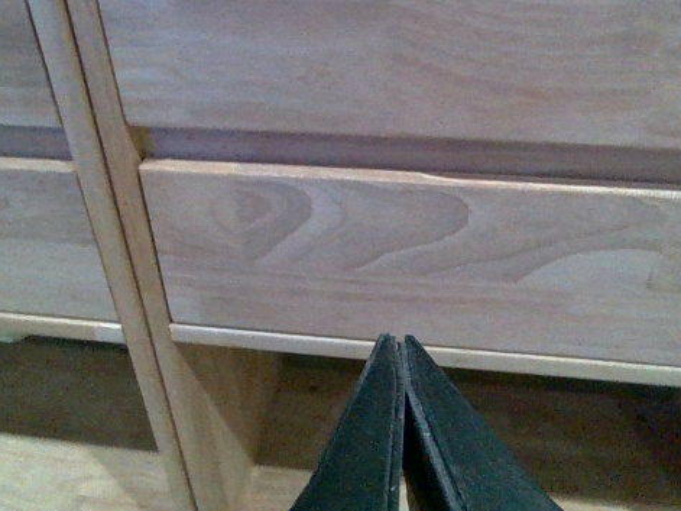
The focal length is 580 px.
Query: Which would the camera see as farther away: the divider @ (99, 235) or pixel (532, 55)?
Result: The divider @ (99, 235) is further away.
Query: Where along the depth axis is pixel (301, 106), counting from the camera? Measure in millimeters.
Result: That's 336 millimeters.
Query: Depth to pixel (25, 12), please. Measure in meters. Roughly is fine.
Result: It's roughly 0.32 meters from the lens.
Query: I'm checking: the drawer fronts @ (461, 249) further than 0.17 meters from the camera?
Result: Yep
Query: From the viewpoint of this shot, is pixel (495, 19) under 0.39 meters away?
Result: Yep
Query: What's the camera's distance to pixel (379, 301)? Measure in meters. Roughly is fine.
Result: That's 0.42 meters.
